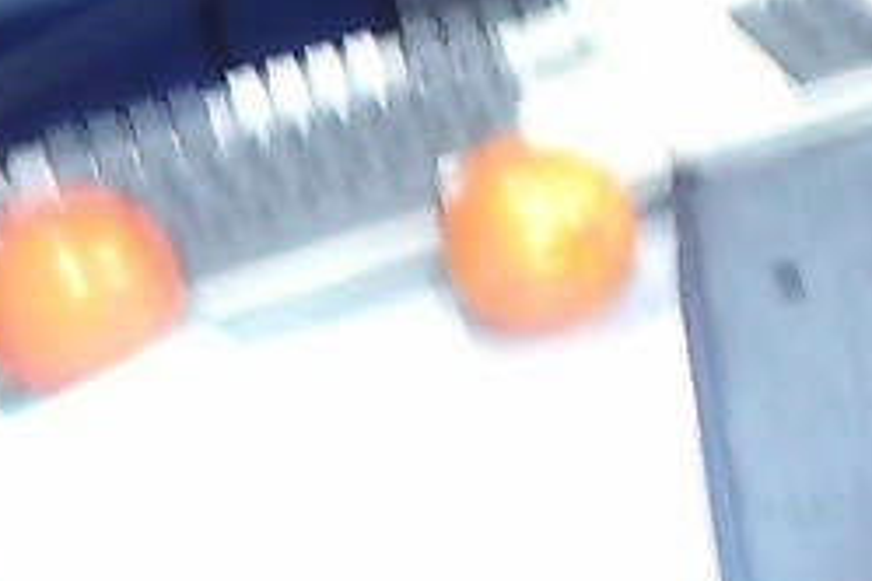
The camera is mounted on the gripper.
Tell me the width of the orange located at x=537, y=225 in the real world. No need to be exact. Answer in a sentence. -> I'd put it at 72 millimetres.
